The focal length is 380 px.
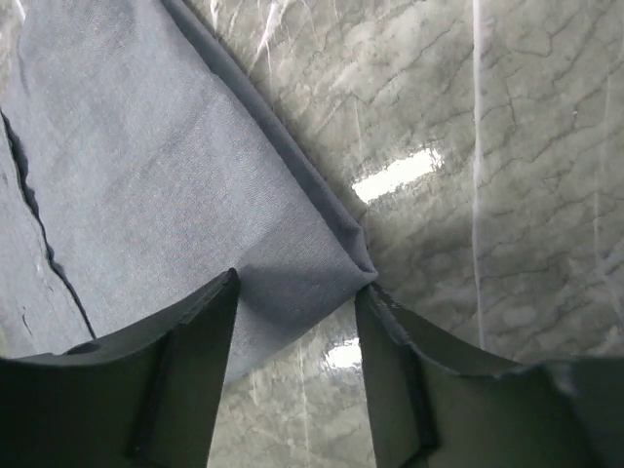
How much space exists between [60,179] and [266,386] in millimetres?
144

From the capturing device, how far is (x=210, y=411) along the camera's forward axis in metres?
0.115

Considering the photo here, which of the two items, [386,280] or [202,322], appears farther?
[386,280]

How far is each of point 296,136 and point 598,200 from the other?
0.107m

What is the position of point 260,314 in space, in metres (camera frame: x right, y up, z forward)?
(-0.019, -0.030, 0.148)

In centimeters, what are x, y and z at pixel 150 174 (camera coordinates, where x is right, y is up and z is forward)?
(-6.8, 2.7, 16.1)

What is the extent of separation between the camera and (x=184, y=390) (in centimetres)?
9.2

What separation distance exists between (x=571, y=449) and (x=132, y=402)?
0.064 m

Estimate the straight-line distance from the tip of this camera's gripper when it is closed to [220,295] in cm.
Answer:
3.4

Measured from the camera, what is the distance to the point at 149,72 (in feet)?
0.530

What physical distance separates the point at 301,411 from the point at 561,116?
6.19 inches

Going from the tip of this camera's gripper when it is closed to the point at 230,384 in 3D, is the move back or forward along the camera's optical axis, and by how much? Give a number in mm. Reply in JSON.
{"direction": "forward", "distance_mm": 50}

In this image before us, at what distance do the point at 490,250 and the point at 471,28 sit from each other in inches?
2.85

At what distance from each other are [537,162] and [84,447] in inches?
5.27

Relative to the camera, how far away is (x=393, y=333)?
8.8cm

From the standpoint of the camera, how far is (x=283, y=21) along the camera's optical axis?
6.02 inches

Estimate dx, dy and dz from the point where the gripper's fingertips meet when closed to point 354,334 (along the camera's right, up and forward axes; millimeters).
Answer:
(24, -23, 10)

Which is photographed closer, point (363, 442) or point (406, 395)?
point (406, 395)

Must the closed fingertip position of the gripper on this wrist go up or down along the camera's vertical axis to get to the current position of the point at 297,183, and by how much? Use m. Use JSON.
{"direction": "up", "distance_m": 0.037}

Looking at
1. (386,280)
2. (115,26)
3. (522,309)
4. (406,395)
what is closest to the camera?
(406,395)

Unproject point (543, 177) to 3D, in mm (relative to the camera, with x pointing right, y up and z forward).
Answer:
(73, 18, 118)

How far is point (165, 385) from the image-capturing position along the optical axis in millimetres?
80

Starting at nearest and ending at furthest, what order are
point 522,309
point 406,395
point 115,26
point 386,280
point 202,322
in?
point 406,395
point 202,322
point 522,309
point 386,280
point 115,26

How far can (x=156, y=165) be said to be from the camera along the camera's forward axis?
16.0cm

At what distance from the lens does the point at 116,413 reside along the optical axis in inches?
2.39

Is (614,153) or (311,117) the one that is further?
(311,117)

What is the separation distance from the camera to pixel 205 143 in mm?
150
